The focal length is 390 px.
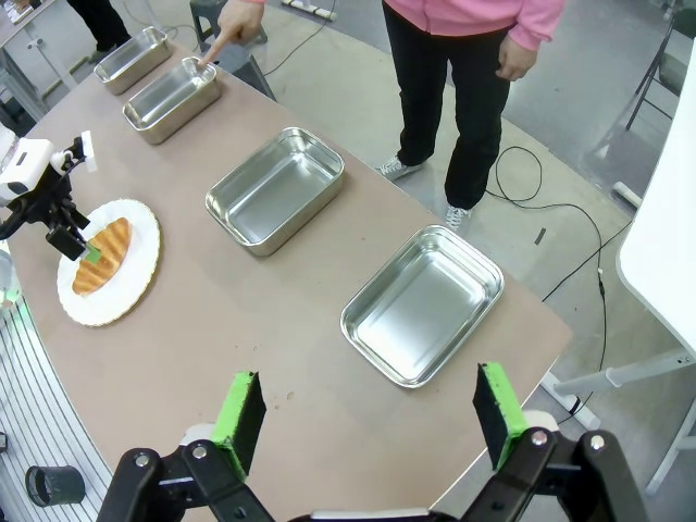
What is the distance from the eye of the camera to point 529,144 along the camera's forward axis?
65.82 inches

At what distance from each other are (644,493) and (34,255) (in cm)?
204.1

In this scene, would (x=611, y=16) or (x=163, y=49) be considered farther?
(x=611, y=16)

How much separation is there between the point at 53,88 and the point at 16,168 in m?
3.083

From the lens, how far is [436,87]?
1.130 metres

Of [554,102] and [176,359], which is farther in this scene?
[554,102]

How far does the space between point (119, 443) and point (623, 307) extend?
170.4 centimetres

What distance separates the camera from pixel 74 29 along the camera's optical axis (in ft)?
7.464

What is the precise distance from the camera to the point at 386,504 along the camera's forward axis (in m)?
0.409

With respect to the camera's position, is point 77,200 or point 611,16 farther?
point 611,16

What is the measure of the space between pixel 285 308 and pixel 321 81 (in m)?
1.776

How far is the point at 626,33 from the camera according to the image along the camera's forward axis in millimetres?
2011

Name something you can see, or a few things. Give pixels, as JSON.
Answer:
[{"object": "container", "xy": [172, 100]}]

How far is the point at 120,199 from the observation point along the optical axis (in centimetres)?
61.6

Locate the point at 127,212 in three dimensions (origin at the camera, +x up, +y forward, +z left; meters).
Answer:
(0.095, 0.589, 0.374)

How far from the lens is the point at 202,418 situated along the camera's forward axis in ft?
1.527

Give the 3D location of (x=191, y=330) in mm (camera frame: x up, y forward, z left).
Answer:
(-85, 513, 218)

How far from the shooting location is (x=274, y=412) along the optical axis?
1.517ft
